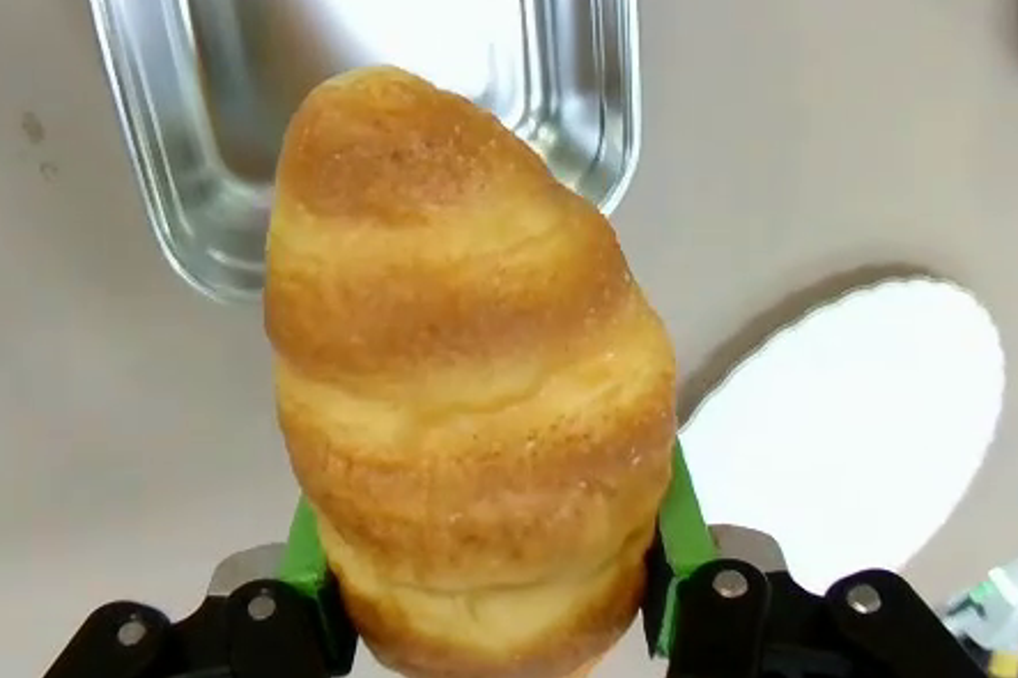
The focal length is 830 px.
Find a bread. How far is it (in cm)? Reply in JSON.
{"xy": [460, 389], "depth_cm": 9.7}
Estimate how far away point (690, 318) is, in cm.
31.6
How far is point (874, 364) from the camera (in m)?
0.339
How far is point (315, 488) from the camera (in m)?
0.107
